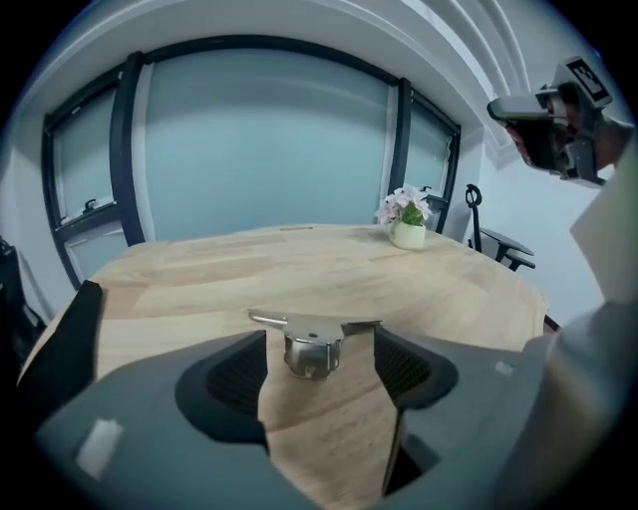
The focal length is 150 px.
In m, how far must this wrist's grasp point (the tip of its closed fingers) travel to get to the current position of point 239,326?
0.12

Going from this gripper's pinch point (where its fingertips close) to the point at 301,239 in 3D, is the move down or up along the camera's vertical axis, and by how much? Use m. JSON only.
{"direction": "up", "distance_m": 0.102}

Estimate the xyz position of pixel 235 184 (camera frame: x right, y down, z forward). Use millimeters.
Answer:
(-433, -369, 668)

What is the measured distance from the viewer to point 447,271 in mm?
303

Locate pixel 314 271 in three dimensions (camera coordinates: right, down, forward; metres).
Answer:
(-0.011, 0.028, 0.279)

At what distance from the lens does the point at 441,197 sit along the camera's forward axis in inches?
45.87

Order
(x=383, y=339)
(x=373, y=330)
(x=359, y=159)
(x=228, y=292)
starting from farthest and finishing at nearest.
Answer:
(x=359, y=159)
(x=228, y=292)
(x=373, y=330)
(x=383, y=339)

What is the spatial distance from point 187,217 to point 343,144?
967 mm

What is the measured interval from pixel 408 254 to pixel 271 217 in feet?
2.34

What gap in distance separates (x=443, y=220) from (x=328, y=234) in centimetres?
156.3

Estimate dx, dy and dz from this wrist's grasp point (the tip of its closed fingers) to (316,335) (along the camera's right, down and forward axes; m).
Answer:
(-0.011, 0.014, 0.010)

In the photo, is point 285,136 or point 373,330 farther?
point 285,136

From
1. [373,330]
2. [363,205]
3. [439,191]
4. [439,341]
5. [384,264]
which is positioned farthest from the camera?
[439,191]

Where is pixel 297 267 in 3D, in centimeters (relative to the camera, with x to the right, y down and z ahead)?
(-4.4, 2.2, 28.8)

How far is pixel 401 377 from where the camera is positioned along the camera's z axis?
0.06 metres

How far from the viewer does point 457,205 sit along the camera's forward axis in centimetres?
115.6

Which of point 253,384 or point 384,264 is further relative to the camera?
point 384,264

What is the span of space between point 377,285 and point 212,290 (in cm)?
27.4

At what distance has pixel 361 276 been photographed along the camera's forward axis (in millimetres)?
271

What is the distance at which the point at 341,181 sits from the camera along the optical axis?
34.13 inches

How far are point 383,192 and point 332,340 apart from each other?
43.74 inches

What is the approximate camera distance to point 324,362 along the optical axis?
0.353 feet

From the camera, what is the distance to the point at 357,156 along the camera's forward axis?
826 mm

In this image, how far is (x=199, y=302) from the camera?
180 millimetres

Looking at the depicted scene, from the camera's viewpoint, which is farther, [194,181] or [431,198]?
[431,198]

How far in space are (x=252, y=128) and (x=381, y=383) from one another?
965 mm

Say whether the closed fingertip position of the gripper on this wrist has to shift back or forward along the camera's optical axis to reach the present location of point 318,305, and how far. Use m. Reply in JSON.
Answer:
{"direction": "forward", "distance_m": 0.090}
